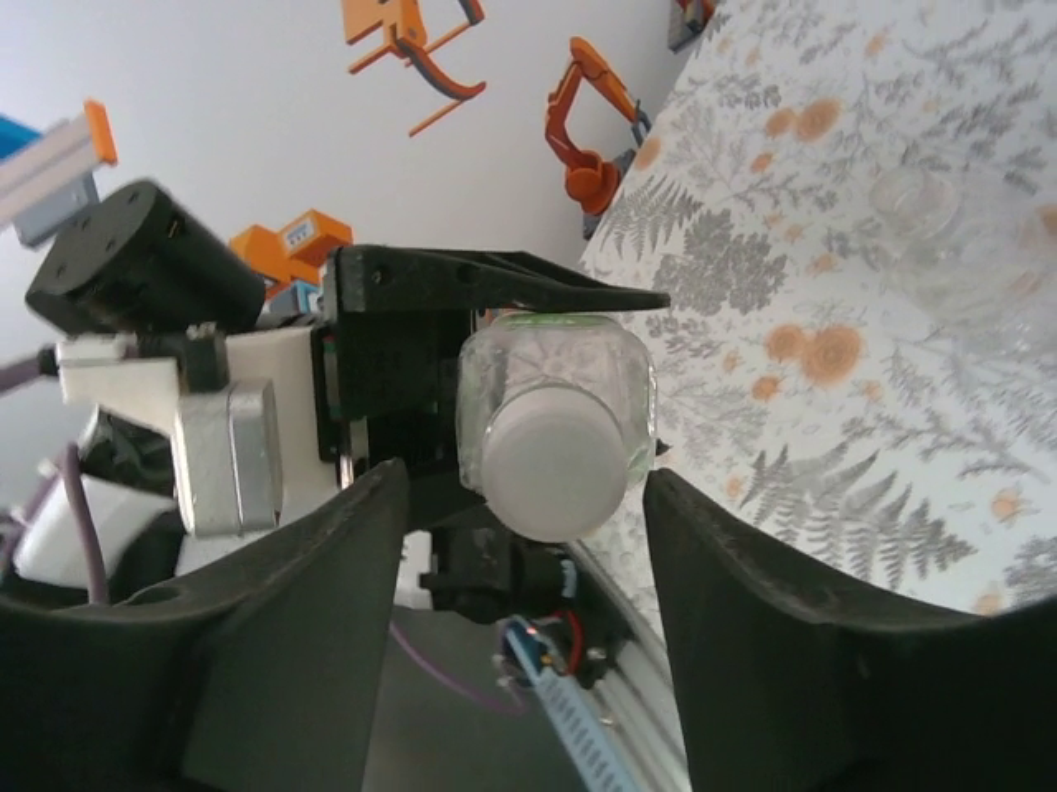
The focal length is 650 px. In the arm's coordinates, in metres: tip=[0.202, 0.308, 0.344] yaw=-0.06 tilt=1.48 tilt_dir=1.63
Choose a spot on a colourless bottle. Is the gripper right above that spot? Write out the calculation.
Colourless bottle: at (919, 203)
Where the gripper would land: (524, 476)
Error right in the image ≈ 0.058 m
Error up in the image ≈ 0.164 m
Image right, in the arm's axes = (cos(yaw), sin(yaw)) = (cos(-0.06), sin(-0.06)) = (0.998, -0.060)
Image up, in the arm's axes = (-sin(yaw), cos(yaw)) = (0.060, 0.998)
Move = error right × image right + error up × image up = 0.058 × (0.998, -0.060) + 0.164 × (0.060, 0.998) = (0.068, 0.160) m
New position = tip + move = (0.202, 0.308) + (0.068, 0.160) = (0.270, 0.468) m
Distance to move = √(0.068² + 0.160²) = 0.174 m
Lined up (within 0.02 m)? 0.174 ≥ 0.02, so no
